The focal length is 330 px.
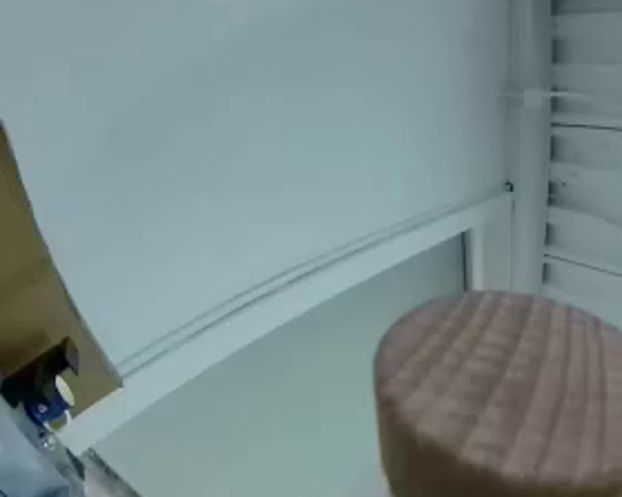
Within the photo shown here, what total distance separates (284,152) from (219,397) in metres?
0.833

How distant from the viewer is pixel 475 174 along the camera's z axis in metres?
1.458

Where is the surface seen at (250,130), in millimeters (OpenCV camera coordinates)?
(-161, -300, 936)

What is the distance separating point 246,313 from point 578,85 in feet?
5.853

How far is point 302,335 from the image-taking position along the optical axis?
52.77 inches

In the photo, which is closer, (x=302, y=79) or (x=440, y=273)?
(x=302, y=79)

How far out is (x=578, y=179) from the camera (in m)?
1.417

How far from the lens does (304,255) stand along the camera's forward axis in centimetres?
108.1

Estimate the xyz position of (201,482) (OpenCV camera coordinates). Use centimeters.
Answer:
(-48.8, 83.9, 117.1)

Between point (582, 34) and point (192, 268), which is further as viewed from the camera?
point (582, 34)

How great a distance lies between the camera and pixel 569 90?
1.360 m

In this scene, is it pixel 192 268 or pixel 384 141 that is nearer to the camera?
pixel 192 268

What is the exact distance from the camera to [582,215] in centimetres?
143.4

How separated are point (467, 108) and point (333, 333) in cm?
111.2

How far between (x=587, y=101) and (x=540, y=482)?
195.7 centimetres

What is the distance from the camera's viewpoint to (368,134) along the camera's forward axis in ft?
3.685

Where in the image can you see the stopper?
(520, 422)

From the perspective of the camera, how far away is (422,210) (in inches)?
51.93
